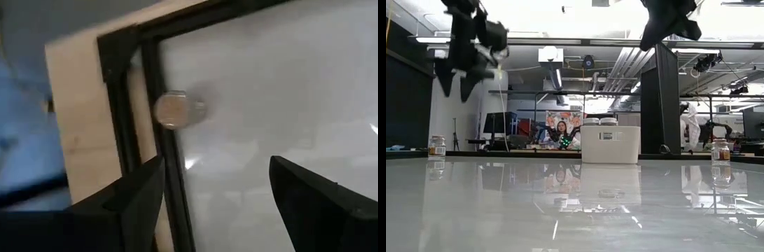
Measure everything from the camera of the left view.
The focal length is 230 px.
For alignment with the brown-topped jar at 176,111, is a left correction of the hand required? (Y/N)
Y

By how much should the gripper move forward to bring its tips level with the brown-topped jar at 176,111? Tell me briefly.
Close to 12.9cm.

